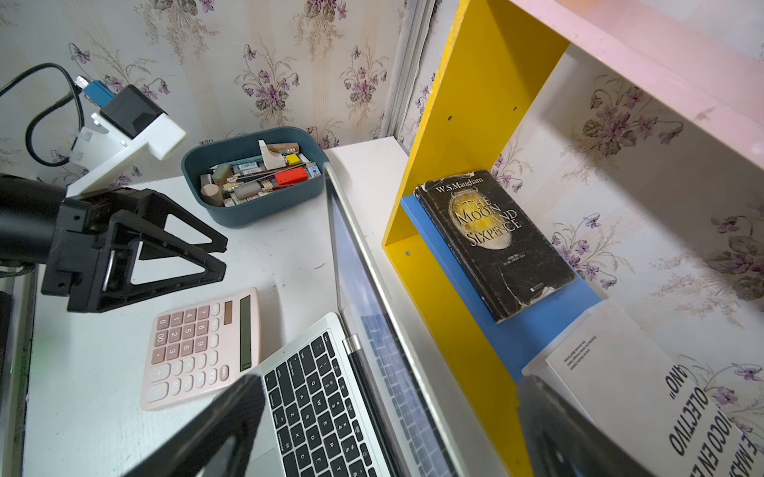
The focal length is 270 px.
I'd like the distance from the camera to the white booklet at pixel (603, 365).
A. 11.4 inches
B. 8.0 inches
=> A
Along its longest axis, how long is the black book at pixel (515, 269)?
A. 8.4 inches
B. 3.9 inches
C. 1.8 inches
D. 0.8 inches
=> A
